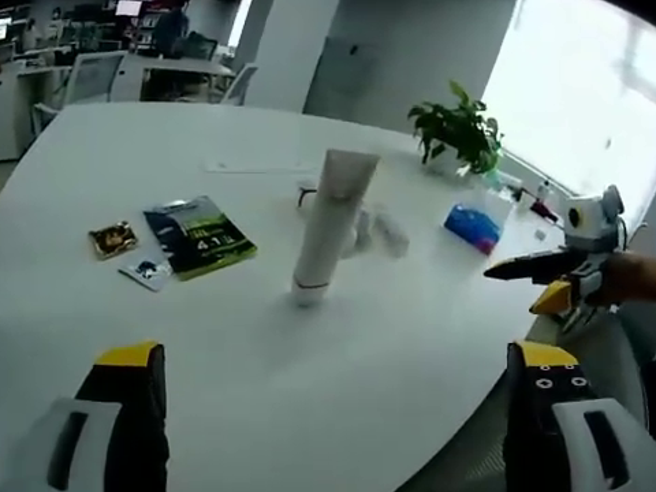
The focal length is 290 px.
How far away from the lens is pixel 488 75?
1.96 metres

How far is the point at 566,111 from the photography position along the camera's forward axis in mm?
1541

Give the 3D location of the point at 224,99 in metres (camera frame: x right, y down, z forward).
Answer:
(-0.705, -0.965, 1.668)

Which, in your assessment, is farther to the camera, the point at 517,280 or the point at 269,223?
the point at 517,280

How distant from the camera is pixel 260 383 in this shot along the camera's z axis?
0.793 ft

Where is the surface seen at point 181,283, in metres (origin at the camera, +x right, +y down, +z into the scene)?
(-0.168, 0.046, 0.301)

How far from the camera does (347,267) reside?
0.42 metres

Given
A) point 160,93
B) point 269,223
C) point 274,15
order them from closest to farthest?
point 269,223
point 274,15
point 160,93

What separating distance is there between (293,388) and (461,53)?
297.1cm

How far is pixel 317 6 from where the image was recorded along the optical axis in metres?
2.23

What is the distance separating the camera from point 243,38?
8.188 ft

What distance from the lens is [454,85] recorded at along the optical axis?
942 millimetres

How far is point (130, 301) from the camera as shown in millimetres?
253

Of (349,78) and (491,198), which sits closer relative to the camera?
(491,198)

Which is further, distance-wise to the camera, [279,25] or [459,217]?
[279,25]

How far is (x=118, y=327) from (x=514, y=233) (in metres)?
1.01

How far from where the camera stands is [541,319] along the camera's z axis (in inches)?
72.07

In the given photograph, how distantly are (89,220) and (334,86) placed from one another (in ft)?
12.22

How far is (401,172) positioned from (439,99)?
2.08 m

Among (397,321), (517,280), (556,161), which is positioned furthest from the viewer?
(556,161)

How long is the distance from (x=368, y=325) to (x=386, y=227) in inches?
8.52

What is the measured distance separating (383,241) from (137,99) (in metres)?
2.29

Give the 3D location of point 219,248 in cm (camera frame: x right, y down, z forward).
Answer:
(-14.4, 0.5, 36.6)
